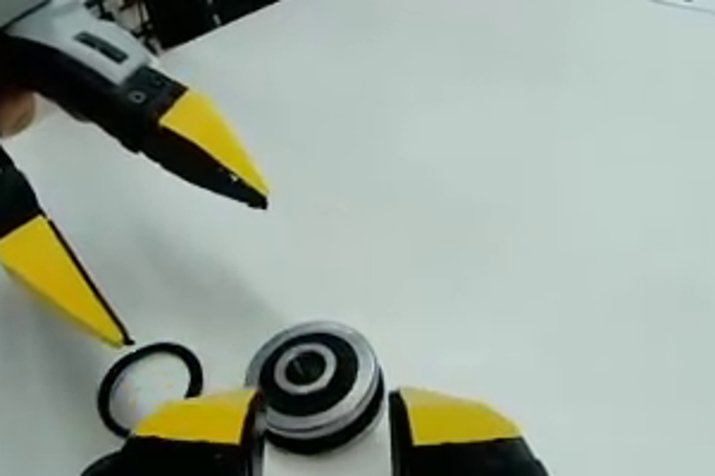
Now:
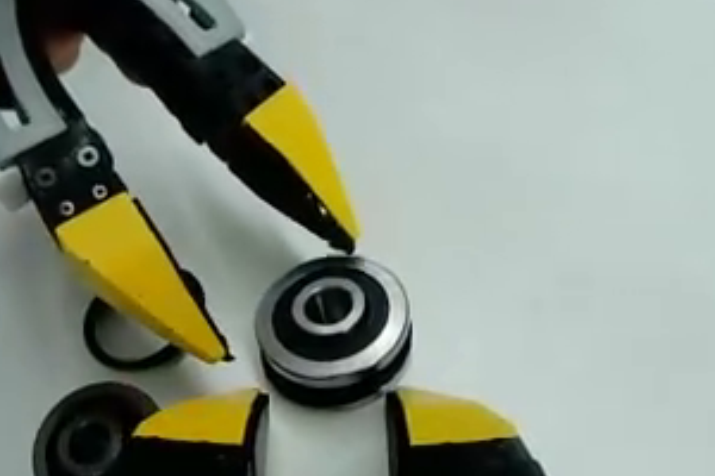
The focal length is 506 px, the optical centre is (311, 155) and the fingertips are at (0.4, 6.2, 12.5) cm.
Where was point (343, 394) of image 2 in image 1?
[326, 441]
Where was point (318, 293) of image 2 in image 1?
[295, 358]
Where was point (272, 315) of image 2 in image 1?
[259, 379]
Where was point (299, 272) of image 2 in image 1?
[276, 341]
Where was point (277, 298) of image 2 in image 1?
[261, 366]
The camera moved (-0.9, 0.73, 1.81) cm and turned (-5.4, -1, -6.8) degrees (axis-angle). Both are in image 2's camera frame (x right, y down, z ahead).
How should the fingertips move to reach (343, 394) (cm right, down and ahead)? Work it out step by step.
Match in image 1: (326, 441)
Lens distortion: too large to triangulate
Estimated depth: about 11.9 cm
Right of the camera: about 0.8 cm
Down from the camera: about 6.1 cm
Offset = (right, down, depth) - fingertips = (0.8, 6.1, 11.9) - (0.4, 6.2, 12.5) = (0.4, -0.1, -0.6) cm
Between the fingers? yes
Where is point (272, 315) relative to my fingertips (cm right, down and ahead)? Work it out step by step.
Match in image 1: (259, 379)
Lens distortion: too large to triangulate
Estimated depth: about 13.3 cm
Right of the camera: about -1.1 cm
Down from the camera: about 4.4 cm
Offset = (right, down, depth) - fingertips = (-1.1, 4.4, 13.3) - (0.4, 6.2, 12.5) = (-1.5, -1.8, 0.8) cm
Between the fingers? maybe
